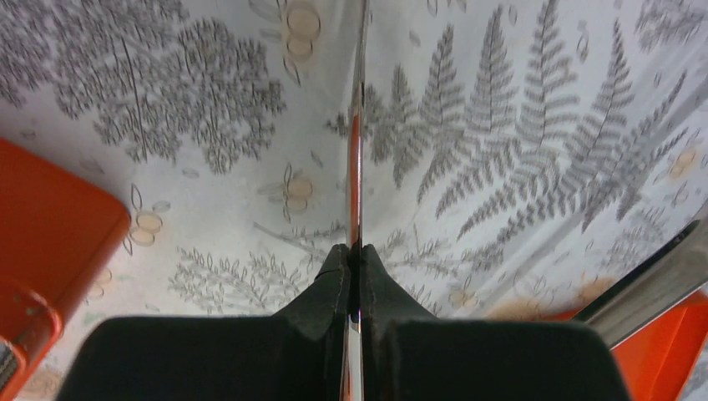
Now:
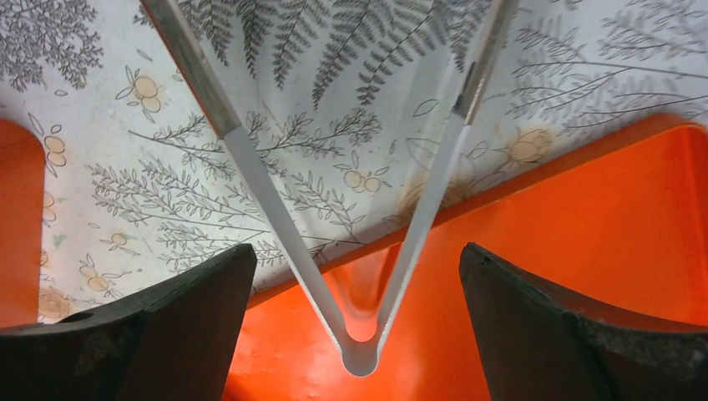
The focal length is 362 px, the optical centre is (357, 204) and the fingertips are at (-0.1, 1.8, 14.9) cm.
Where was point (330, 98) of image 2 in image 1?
[475, 231]
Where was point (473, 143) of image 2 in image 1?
[563, 281]
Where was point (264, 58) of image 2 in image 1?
[437, 189]
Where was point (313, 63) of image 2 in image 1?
[477, 203]
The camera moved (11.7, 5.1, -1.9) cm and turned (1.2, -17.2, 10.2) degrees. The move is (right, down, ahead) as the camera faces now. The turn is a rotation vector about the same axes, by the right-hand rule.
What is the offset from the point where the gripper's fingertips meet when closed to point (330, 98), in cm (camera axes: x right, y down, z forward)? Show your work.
In image 1: (475, 231)
Lens distortion: small
Corrected for the turn = (475, 231) rotated by (-1.2, 17.2, -10.2) degrees = (617, 208)
Disparity in x = 617 − 330 = 287 px
Pixels from centre = 617 − 357 = 260 px
Depth = (focal length × move right − pixels from centre × move ahead) ÷ disparity = (362 × 11.7 − 260 × (-1.9)) ÷ 287 = (4235.4 − (-494)) ÷ 287 = 4729.4 ÷ 287 = 16.5 cm
Right of the camera = (x − centre x) × depth ÷ focal length = (330 − 357) × 16.5 ÷ 362 = -1.2 cm
Down from the camera = (y − centre y) × depth ÷ focal length = (98 − 204) × 16.5 ÷ 362 = -4.8 cm
From the fingertips = (right, down, depth) − fingertips = (-1.2, -4.8, 16.5) − (-0.1, 1.8, 14.9) = (-1.1, -6.6, 1.6) cm
Between the fingers? no
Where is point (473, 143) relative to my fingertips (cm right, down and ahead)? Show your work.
In image 1: (563, 281)
Lens distortion: small
Corrected for the turn = (563, 281) rotated by (-1.2, 17.2, -10.2) degrees = (760, 252)
Disparity in x = 760 − 473 = 287 px
Pixels from centre = 760 − 357 = 403 px
Depth = (focal length × move right − pixels from centre × move ahead) ÷ disparity = (362 × 11.7 − 403 × (-1.9)) ÷ 287 = (4235.4 − (-765.7)) ÷ 287 = 5001.1 ÷ 287 = 17.4 cm
Right of the camera = (x − centre x) × depth ÷ focal length = (473 − 357) × 17.4 ÷ 362 = 5.6 cm
Down from the camera = (y − centre y) × depth ÷ focal length = (143 − 204) × 17.4 ÷ 362 = -2.9 cm
From the fingertips = (right, down, depth) − fingertips = (5.6, -2.9, 17.4) − (-0.1, 1.8, 14.9) = (5.7, -4.7, 2.5) cm
Between the fingers? no
